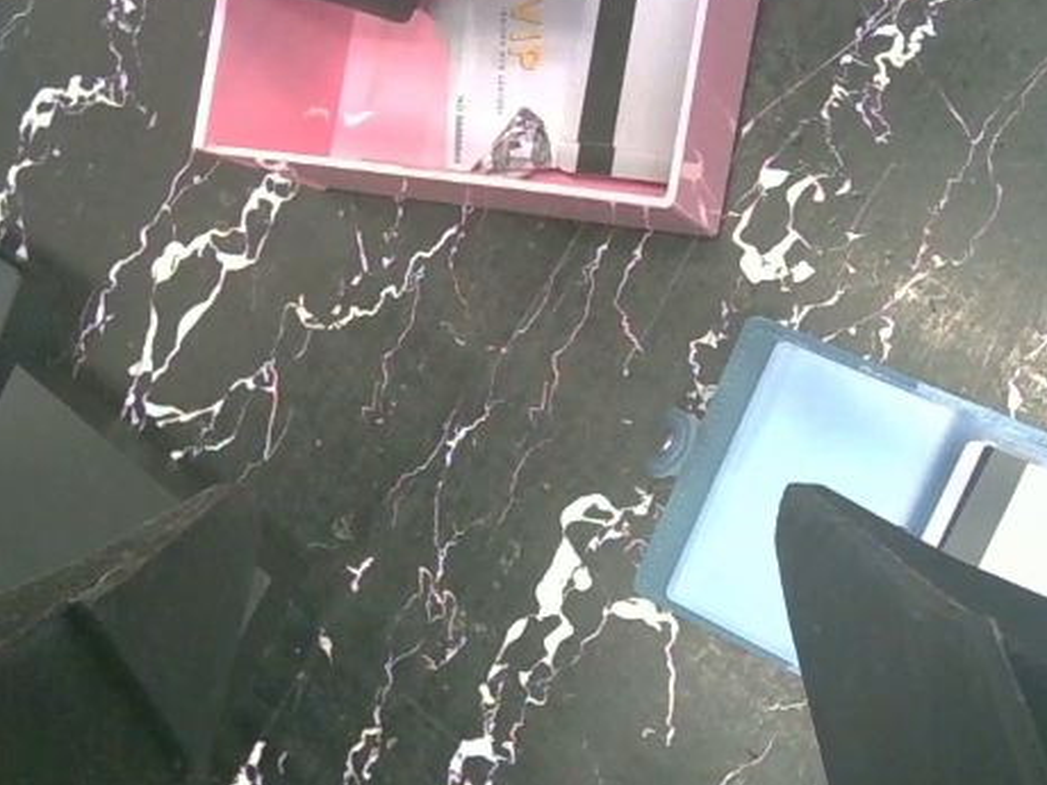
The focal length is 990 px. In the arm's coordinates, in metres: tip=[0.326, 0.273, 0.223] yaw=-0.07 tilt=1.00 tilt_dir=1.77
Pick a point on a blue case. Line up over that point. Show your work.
Blue case: pixel (829, 422)
Where the gripper would land: (731, 472)
Gap right in the image: about 0.032 m
Gap up in the image: about 0.016 m
Image right, in the arm's axes = (cos(yaw), sin(yaw)) = (cos(-0.07), sin(-0.07)) = (0.998, -0.070)
Image up, in the arm's axes = (-sin(yaw), cos(yaw)) = (0.070, 0.998)
Move = gap right * image right + gap up * image up = 0.032 * (0.998, -0.070) + 0.016 * (0.070, 0.998) = (0.033, 0.014) m
New position = tip + move = (0.326, 0.273) + (0.033, 0.014) = (0.359, 0.287) m
Distance to move = sqrt(0.033^2 + 0.014^2) = 0.036 m
Lined up to begin with (within 0.02 m)? 0.036 >= 0.02, so no
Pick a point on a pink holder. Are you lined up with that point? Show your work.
Pink holder: pixel (322, 105)
Where the gripper would land: (731, 472)
Gap right in the image: about -0.151 m
Gap up in the image: about 0.140 m
Image right, in the arm's axes = (cos(yaw), sin(yaw)) = (cos(-0.07), sin(-0.07)) = (0.998, -0.070)
Image up, in the arm's axes = (-sin(yaw), cos(yaw)) = (0.070, 0.998)
Move = gap right * image right + gap up * image up = -0.151 * (0.998, -0.070) + 0.140 * (0.070, 0.998) = (-0.141, 0.150) m
New position = tip + move = (0.326, 0.273) + (-0.141, 0.150) = (0.185, 0.423) m
Distance to move = sqrt((-0.141)^2 + 0.150^2) = 0.206 m
Lined up (within 0.02 m)? 0.206 >= 0.02, so no
